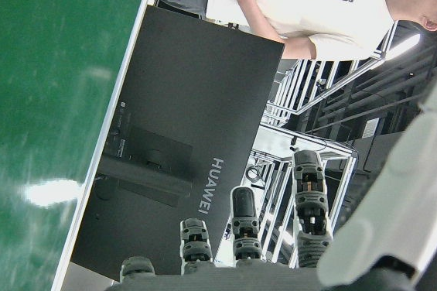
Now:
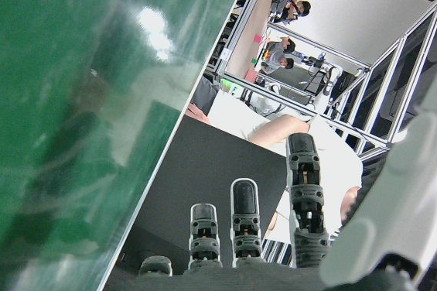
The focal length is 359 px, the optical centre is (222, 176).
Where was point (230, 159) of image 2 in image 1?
[220, 50]
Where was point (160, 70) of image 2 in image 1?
out of view
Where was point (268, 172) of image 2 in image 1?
[258, 57]
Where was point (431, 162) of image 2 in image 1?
moved
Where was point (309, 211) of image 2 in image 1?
moved
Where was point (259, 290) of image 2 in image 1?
on the gripper
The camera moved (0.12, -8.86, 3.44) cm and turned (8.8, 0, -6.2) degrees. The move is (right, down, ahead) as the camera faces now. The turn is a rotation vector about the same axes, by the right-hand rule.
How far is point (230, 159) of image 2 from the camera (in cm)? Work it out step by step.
In image 1: (220, 50)
Lens distortion: small
Corrected for the turn = (220, 50) rotated by (-8.8, 0, 6.2) degrees = (230, 110)
Parallax in y = 110 - 159 = -49 px
Pixels from centre = 110 - 176 = -66 px
Depth = (focal length · move down - pixels from centre · move ahead) / parallax = (359 · (-8.86) - (-66) · 3.44) / (-49) = (-3180.74 - (-227.04)) / (-49) = -2953.7 / (-49) = 60.3 cm
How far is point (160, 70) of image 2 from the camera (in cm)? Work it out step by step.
In image 1: out of view, so can't triangulate
Depth ≈ 15.4 cm
